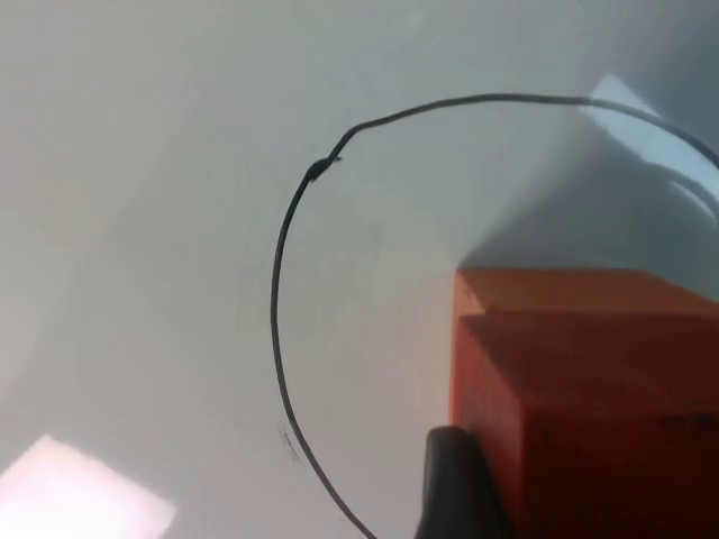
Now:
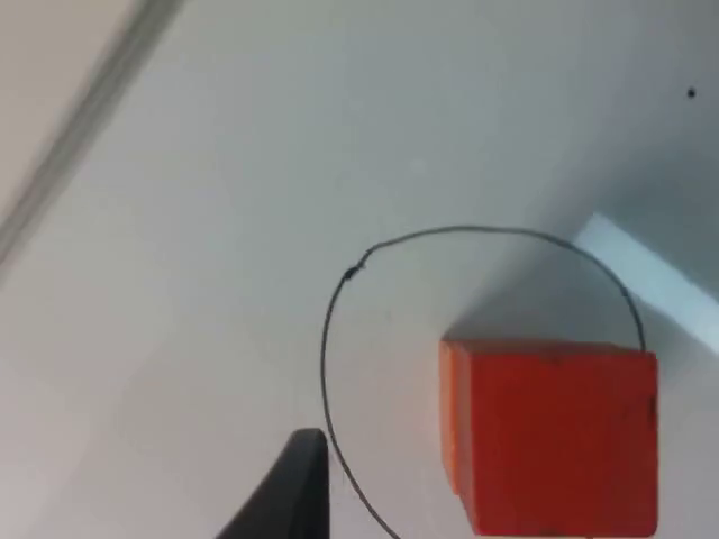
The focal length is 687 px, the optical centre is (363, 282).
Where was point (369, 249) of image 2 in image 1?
[347, 133]
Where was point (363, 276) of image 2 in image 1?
[339, 171]
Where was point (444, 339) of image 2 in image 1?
[463, 270]
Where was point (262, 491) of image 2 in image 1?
on the gripper
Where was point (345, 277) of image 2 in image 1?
[309, 178]
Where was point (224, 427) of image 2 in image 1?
[141, 393]
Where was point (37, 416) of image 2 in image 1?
out of view
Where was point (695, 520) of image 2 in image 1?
out of view
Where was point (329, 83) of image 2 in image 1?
out of view
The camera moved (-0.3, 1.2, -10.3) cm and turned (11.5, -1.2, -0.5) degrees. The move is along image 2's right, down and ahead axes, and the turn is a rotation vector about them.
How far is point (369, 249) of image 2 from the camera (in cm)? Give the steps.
Match in image 1: (347, 133)
Lens distortion: small
Corrected for the turn = (347, 133) rotated by (-11.5, 1.2, 0.5) degrees = (362, 273)
Parallax in y = 273 - 249 = 24 px
Pixels from centre = 273 - 282 = -9 px
Depth = (focal length * move down - pixels from centre * move ahead) / parallax = (687 * 1.2 - (-9) * (-10.3)) / 24 = (824.4 - 92.7) / 24 = 731.7 / 24 = 30.5 cm
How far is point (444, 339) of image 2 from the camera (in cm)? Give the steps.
Match in image 1: (463, 270)
Lens distortion: small
Corrected for the turn = (463, 270) rotated by (-11.5, 1.2, 0.5) degrees = (479, 410)
Parallax in y = 410 - 339 = 71 px
Pixels from centre = 410 - 282 = 128 px
Depth = (focal length * move down - pixels from centre * move ahead) / parallax = (687 * 1.2 - 128 * (-10.3)) / 71 = (824.4 - (-1318.4)) / 71 = 2142.8 / 71 = 30.2 cm
